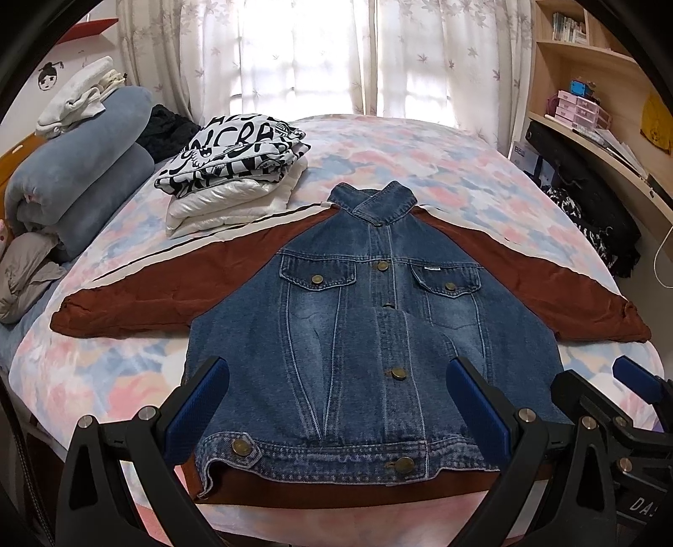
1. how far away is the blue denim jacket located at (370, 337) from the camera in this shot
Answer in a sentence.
That's 29.2 cm.
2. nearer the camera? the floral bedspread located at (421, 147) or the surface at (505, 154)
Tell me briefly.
Looks like the floral bedspread located at (421, 147).
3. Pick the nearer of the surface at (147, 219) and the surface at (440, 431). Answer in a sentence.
The closer one is the surface at (440, 431).
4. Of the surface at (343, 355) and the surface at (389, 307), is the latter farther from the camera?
yes
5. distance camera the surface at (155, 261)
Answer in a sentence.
Its depth is about 43.0 cm.
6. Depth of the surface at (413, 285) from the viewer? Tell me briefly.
About 38.2 cm.
